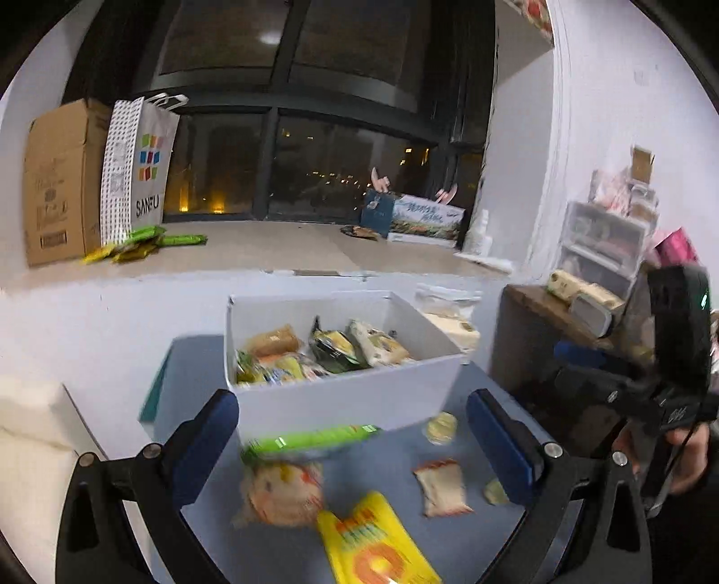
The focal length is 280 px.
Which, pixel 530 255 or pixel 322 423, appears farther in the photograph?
pixel 530 255

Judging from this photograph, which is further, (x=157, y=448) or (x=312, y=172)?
(x=312, y=172)

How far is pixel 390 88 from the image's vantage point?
0.842 metres

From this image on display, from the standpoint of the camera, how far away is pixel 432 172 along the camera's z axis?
3.482 ft

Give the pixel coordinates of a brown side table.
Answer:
[539, 324]

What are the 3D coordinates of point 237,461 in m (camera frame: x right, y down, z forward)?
(-0.135, 0.174, 0.265)

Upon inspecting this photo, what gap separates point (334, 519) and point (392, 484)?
0.291 feet

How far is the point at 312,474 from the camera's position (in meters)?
0.264

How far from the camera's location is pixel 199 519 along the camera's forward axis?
18.6cm

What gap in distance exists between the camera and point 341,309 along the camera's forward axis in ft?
1.525

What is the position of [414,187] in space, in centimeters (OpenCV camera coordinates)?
(25.8, -53.4, 108.6)

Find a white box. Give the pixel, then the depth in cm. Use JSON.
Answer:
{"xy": [345, 398], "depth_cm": 27.5}

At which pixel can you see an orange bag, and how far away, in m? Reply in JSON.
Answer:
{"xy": [280, 492], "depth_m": 0.229}

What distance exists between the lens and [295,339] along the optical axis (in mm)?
395

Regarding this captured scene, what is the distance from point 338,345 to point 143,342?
1.291 feet

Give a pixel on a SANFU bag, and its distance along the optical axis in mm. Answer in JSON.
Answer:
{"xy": [139, 171], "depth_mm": 499}

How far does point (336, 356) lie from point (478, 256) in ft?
2.166

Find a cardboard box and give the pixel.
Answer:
[58,180]

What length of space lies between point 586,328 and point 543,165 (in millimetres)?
492

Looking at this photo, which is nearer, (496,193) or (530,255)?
(530,255)

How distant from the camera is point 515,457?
0.068 metres

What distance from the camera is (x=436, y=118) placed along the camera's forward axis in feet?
3.077

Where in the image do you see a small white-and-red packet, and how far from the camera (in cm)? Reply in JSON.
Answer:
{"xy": [443, 490], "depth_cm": 25.7}
